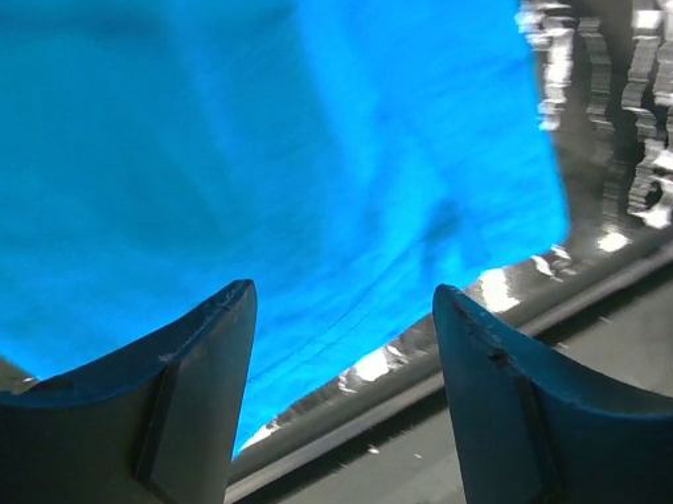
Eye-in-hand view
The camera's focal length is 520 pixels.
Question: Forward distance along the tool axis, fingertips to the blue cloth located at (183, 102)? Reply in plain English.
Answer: Along the gripper's pointing direction, the blue cloth located at (183, 102) lies ahead of the fingertips by 34 mm.

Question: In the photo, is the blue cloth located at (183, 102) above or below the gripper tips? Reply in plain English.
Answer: The blue cloth located at (183, 102) appears above the gripper tips in the photo.

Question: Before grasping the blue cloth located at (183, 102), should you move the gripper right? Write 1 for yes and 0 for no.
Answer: 0

